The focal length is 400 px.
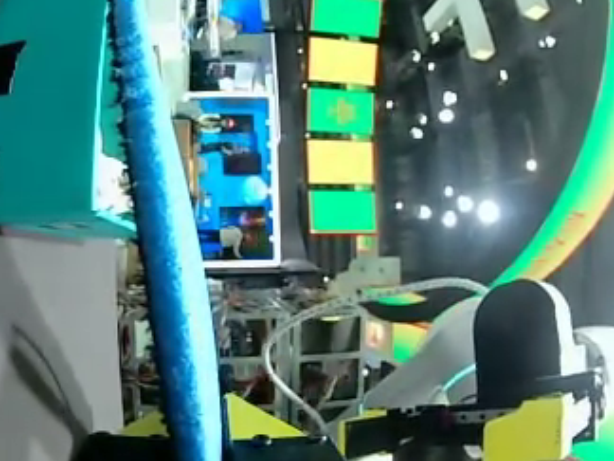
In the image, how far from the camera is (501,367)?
230mm

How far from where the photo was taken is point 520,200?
5.274 m

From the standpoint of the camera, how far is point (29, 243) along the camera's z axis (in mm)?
419

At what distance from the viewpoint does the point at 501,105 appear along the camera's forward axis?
5.588 metres

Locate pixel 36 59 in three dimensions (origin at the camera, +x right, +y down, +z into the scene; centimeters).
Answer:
(-24.8, -17.0, 29.4)

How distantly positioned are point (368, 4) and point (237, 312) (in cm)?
762.6

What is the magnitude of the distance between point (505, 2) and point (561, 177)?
115.20 inches

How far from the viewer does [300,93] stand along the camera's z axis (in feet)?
25.692

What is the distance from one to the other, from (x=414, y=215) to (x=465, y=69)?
2.924 meters

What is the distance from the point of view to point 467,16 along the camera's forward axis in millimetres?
5494

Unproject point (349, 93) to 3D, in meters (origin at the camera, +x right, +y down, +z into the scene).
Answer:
(0.974, -2.854, 8.109)

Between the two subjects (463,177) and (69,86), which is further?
(463,177)

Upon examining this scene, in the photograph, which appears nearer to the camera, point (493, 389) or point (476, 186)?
point (493, 389)

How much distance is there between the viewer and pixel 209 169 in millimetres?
7394

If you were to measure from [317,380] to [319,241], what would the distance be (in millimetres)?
5812

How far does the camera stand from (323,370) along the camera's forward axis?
2.320 meters

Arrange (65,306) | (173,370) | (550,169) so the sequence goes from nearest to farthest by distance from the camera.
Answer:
(173,370) → (65,306) → (550,169)

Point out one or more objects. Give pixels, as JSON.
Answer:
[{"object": "insole", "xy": [169, 232]}]
